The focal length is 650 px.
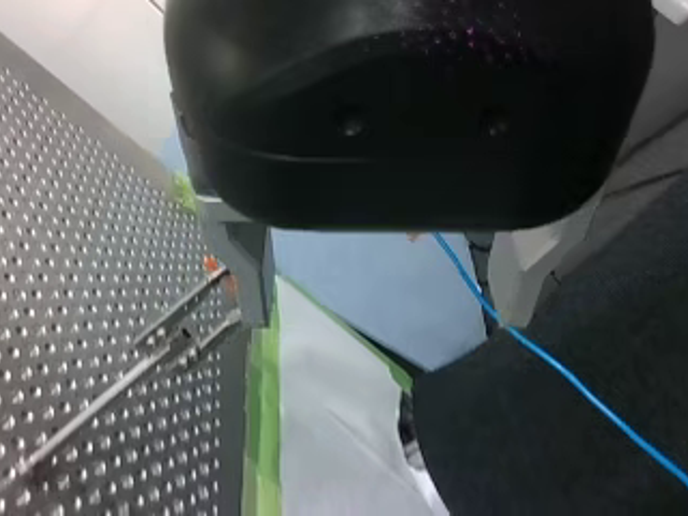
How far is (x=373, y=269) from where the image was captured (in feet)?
3.368

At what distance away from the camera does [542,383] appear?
31.57 inches

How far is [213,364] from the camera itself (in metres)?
0.551

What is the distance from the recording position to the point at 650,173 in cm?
116.7

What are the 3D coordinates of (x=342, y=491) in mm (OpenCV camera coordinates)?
(-1, 219, 607)

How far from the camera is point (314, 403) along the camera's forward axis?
0.672 meters

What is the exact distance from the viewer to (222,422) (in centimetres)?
50.7

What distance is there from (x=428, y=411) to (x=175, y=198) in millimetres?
444

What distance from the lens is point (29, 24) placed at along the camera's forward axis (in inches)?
42.44

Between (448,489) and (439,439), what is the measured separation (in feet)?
0.211

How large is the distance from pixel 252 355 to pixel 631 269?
0.496 metres

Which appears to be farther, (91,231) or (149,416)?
(91,231)

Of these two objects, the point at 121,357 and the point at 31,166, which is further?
the point at 31,166

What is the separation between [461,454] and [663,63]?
2.796ft

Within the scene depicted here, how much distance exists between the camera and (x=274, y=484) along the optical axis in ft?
1.667

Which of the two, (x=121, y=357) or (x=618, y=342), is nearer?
(x=121, y=357)

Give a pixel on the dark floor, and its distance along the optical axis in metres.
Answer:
(628, 323), 0.776 metres

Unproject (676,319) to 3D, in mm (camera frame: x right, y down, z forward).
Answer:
(376, 70, 746)
